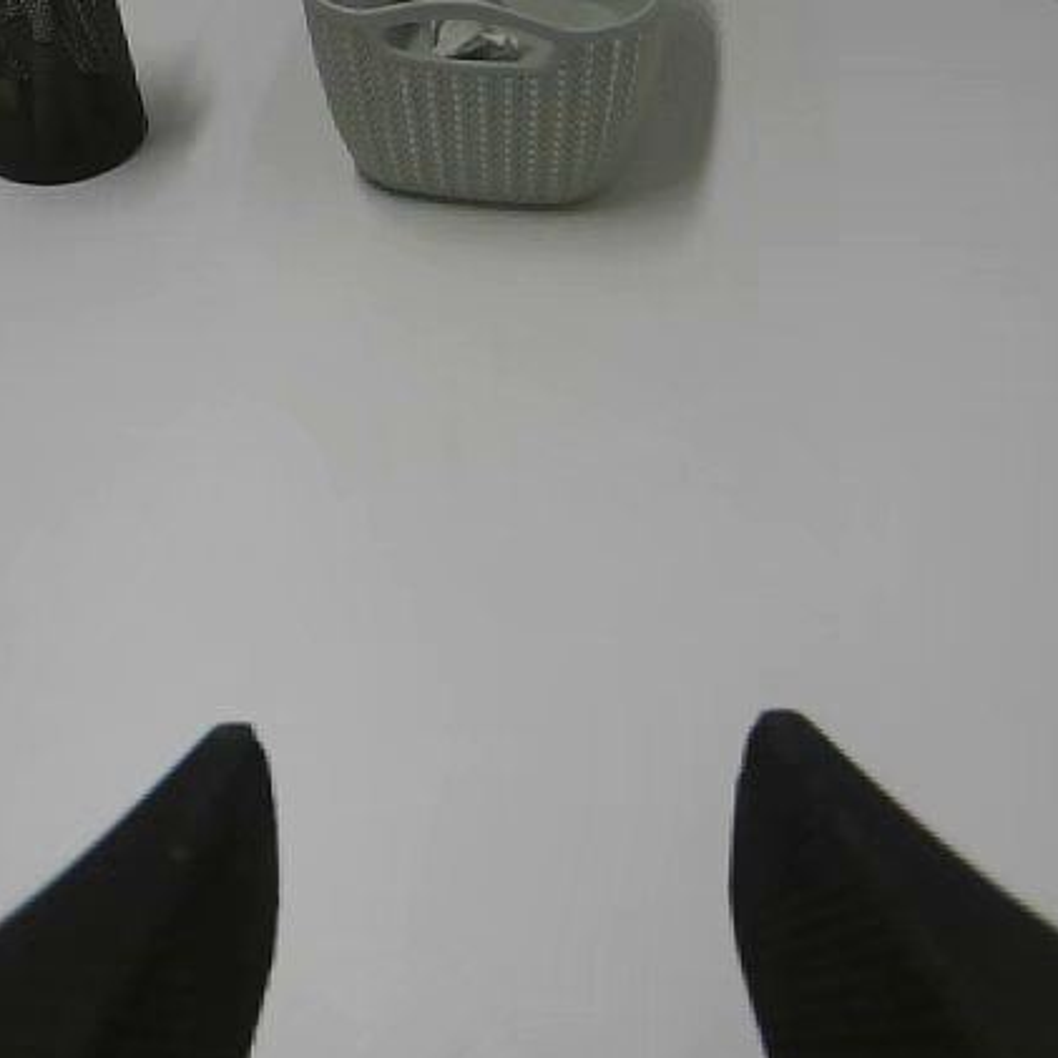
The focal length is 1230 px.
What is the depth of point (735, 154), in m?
0.557
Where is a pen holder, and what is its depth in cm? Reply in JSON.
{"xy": [41, 69], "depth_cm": 51.0}
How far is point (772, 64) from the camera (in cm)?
60.1
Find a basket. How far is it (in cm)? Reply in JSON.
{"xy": [531, 131], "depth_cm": 49.5}
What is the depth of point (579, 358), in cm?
47.4
